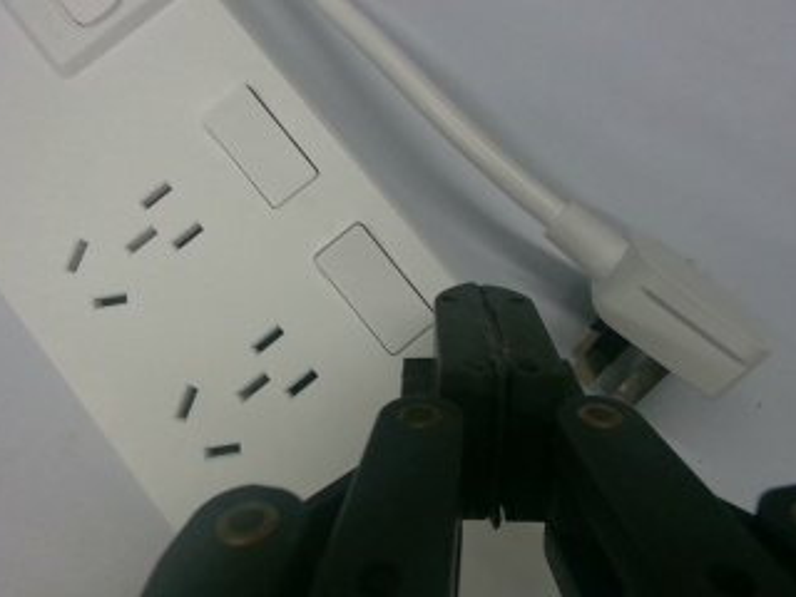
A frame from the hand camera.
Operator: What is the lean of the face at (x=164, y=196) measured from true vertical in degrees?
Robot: 89°.
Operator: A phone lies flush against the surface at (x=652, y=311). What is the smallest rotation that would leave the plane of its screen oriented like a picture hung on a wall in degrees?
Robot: 60°.
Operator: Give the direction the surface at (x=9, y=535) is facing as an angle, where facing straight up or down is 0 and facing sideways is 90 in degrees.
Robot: 0°.
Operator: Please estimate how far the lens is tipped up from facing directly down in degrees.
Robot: 9°.
